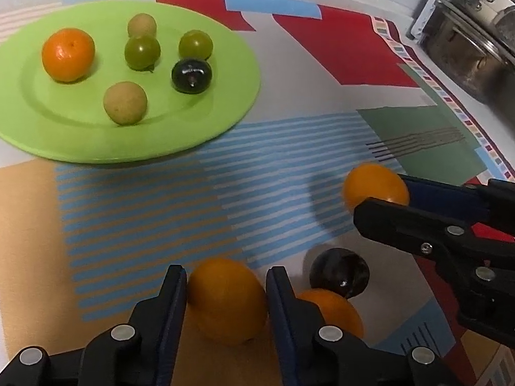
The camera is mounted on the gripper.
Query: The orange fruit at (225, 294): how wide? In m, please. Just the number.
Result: 0.030
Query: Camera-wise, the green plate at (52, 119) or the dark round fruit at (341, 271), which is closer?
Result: dark round fruit
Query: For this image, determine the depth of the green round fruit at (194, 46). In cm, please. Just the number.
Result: 22.5
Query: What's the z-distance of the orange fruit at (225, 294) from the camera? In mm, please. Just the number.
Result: 113
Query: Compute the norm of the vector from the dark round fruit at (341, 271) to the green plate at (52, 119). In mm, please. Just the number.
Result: 185
